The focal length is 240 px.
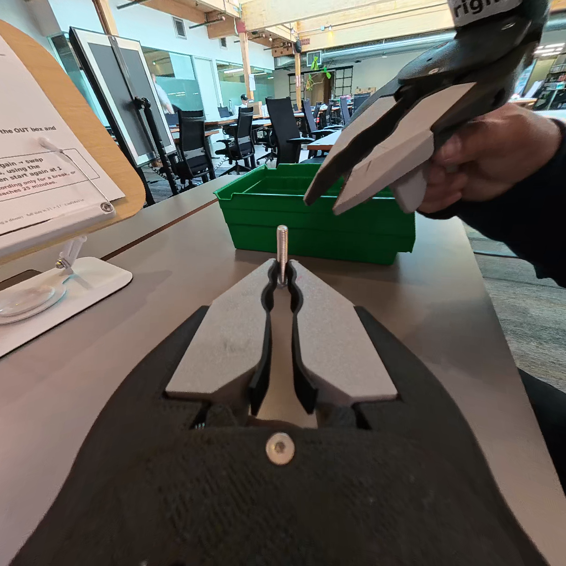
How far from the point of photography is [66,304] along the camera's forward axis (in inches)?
12.81

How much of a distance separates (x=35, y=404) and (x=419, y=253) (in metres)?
0.492

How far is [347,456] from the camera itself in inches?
1.92

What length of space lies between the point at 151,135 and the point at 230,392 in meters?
1.018

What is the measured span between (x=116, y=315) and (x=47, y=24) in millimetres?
7639

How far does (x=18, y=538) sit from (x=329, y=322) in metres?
0.234

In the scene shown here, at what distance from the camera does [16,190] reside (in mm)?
240

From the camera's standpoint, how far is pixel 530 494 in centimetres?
14.5

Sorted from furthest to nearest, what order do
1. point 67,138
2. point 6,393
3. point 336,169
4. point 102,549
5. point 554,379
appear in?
point 554,379 → point 67,138 → point 6,393 → point 336,169 → point 102,549

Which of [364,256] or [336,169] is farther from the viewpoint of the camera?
[364,256]

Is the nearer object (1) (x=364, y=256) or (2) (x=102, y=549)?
(2) (x=102, y=549)

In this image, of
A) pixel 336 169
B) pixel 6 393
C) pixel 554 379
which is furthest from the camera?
pixel 554 379

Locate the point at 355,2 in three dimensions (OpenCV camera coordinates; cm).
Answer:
(147.6, -570.2, 482.2)

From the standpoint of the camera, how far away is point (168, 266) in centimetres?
39.3

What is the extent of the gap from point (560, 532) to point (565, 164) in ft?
0.792

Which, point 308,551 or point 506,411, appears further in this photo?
point 506,411

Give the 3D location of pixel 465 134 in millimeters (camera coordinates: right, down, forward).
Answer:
(123, -101, 161)

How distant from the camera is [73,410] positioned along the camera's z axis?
0.207 meters

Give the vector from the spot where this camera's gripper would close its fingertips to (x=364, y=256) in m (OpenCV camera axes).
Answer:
(0.122, -0.025, 0.202)

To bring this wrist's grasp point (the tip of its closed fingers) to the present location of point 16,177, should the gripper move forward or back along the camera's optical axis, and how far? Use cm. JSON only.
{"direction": "forward", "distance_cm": 9.0}

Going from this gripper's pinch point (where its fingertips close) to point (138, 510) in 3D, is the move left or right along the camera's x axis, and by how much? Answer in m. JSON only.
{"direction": "left", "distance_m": 0.025}

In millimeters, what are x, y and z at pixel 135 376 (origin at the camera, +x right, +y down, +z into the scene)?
(-42, 27, 68)

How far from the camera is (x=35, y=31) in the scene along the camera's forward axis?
4466 millimetres

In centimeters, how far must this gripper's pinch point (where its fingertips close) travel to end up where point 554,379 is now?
140.9

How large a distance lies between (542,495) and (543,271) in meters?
0.208

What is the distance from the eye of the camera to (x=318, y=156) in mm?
2488

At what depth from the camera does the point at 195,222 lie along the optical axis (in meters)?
0.546
